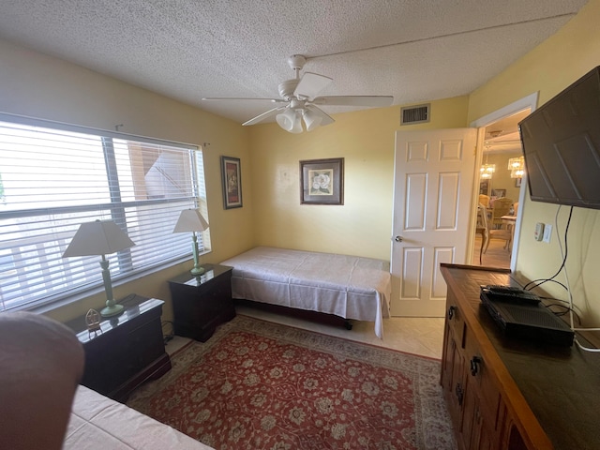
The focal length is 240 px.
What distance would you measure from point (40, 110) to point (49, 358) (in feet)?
6.74

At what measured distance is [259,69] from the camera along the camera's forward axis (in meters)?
1.87

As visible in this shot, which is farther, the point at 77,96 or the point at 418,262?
the point at 418,262

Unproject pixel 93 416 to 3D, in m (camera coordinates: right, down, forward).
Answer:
(-0.82, 0.76, 0.96)

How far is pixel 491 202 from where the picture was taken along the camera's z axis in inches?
227

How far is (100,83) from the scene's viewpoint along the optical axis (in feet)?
6.05

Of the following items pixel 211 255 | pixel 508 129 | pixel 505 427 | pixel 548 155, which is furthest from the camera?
pixel 508 129

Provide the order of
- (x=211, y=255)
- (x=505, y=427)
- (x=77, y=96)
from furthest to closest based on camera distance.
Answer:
1. (x=211, y=255)
2. (x=77, y=96)
3. (x=505, y=427)

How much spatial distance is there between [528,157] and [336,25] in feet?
4.27

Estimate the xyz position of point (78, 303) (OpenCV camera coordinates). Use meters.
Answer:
(-1.58, 0.56, 1.73)

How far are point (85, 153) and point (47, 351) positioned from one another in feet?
7.03

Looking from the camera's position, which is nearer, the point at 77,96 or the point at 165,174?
the point at 77,96

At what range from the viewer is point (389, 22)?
135 cm

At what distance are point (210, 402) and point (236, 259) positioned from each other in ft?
5.43

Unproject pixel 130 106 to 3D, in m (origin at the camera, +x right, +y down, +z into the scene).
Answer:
(-1.43, -1.00, 2.05)

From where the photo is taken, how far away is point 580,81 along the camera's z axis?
0.85 metres

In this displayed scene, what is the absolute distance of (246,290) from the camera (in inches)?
109

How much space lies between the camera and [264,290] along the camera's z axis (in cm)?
268

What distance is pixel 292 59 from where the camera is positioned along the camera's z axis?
66.5 inches

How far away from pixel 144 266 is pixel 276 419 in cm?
171

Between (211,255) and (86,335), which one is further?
(211,255)

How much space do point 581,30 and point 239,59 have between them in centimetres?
196

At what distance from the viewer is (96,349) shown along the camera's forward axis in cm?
150
